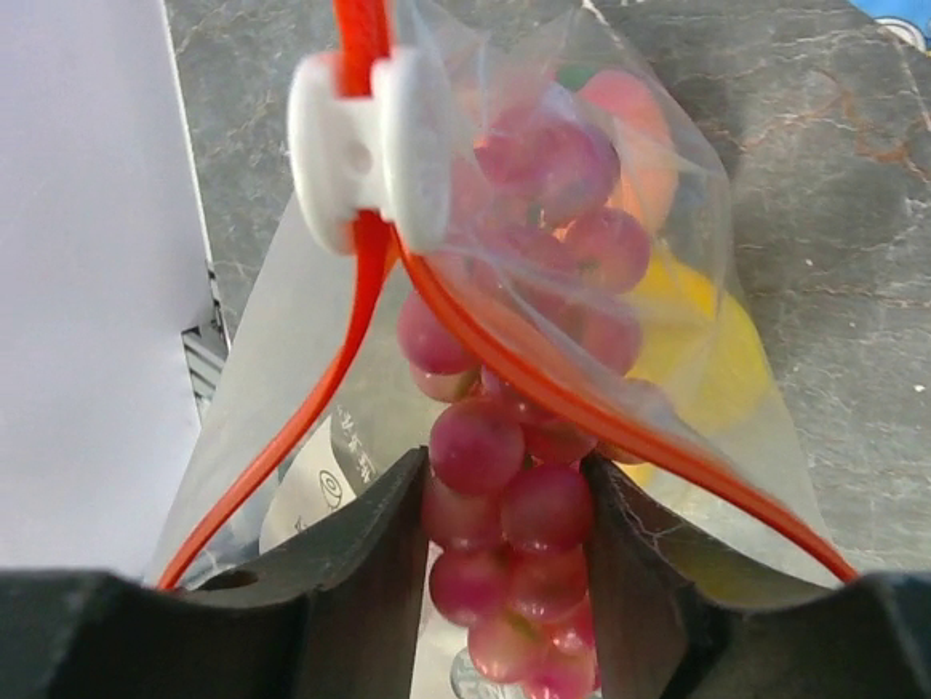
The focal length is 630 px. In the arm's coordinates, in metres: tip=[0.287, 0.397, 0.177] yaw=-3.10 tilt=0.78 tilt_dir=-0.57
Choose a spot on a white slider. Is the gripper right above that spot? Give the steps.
White slider: at (375, 152)
Spot straight below the gripper: (746, 288)
Error right in the picture ≈ 0.011 m (as if seen from straight overhead; perspective puts the point's pixel left of the landing spot)
Error up in the picture ≈ 0.074 m
Picture right, in the arm's axes = (cos(yaw), sin(yaw)) = (cos(-3.10), sin(-3.10)) = (-0.999, -0.042)
Picture up, in the arm's axes = (-sin(yaw), cos(yaw)) = (0.042, -0.999)
Move = error right × picture right + error up × picture up = 0.011 × (-0.999, -0.042) + 0.074 × (0.042, -0.999) = (-0.008, -0.074) m
Target = tip + move = (0.287, 0.397) + (-0.008, -0.074) = (0.279, 0.323) m
Length of the move = √((-0.008)² + (-0.074)²) = 0.074 m
Lined up (within 0.02 m)? 0.074 ≥ 0.02, so no
